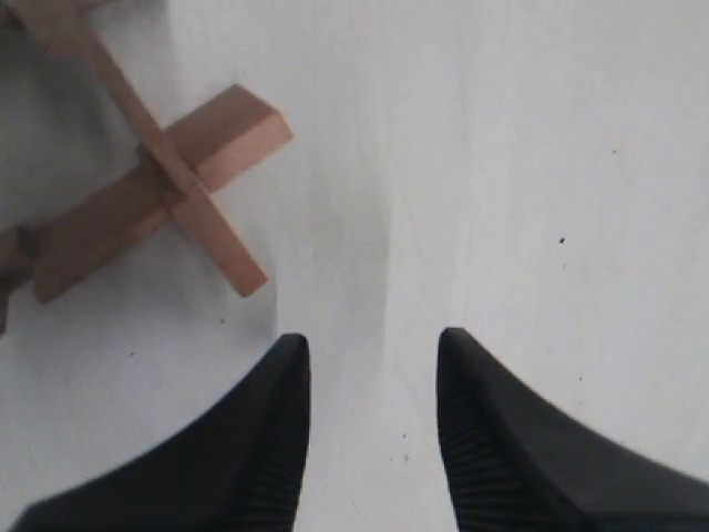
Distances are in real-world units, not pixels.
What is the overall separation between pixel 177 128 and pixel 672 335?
0.221 meters

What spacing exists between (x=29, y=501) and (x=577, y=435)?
0.121 m

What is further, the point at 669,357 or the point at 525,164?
the point at 669,357

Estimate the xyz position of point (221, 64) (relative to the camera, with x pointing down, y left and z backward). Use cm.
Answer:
(-3.6, 2.6, -11.0)

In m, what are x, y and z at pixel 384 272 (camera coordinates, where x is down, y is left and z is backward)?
(0.008, -0.009, -0.147)

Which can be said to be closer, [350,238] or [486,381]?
[486,381]

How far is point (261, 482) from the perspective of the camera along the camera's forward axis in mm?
69

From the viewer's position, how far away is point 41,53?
0.315 feet

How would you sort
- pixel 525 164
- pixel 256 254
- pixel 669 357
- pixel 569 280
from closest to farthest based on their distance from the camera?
pixel 256 254, pixel 525 164, pixel 569 280, pixel 669 357

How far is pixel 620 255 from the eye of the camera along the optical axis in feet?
0.628

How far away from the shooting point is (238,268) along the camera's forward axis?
0.100 m

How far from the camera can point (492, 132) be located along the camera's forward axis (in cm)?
14.5

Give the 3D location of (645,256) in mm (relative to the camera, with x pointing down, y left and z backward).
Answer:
(5, -106, -200)

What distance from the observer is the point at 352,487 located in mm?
175

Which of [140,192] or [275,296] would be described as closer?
[140,192]

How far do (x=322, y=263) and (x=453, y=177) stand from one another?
42 mm

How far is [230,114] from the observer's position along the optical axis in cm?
10.0

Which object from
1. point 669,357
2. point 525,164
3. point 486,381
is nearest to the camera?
point 486,381

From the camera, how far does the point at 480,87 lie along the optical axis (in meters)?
0.139

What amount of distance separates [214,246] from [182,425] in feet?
0.207

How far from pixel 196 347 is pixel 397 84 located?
0.078 m

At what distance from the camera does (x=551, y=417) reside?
0.080m
